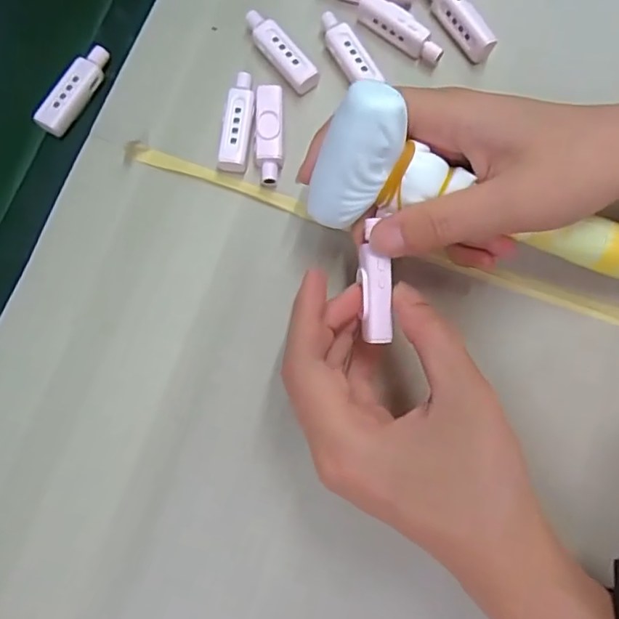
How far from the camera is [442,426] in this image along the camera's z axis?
0.20m

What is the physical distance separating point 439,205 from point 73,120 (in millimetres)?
218

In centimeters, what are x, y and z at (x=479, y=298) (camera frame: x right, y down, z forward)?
(9.2, -0.6, 28.4)

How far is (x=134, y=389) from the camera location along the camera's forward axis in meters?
0.28

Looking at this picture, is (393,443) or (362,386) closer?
(393,443)

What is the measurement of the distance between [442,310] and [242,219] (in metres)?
0.12

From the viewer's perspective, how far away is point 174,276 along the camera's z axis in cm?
29.8

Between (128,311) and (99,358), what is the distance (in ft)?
0.10

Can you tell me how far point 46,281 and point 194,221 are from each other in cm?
8.5

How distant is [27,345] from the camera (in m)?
0.28

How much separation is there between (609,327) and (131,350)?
256 millimetres

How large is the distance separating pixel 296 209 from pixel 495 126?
116 millimetres

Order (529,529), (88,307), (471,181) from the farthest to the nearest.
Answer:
(88,307) > (471,181) > (529,529)

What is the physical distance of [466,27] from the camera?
0.30 metres

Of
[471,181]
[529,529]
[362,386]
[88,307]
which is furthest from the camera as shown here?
[88,307]

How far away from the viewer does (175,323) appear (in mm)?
294

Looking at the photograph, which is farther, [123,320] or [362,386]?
[123,320]

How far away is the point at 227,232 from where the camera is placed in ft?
0.98

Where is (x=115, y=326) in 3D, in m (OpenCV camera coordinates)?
(-0.107, 0.009, 0.289)

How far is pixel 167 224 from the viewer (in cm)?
29.7

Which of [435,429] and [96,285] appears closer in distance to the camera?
[435,429]

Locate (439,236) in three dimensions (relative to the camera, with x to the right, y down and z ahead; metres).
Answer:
(0.054, -0.031, 0.220)

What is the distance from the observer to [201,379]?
0.29 metres
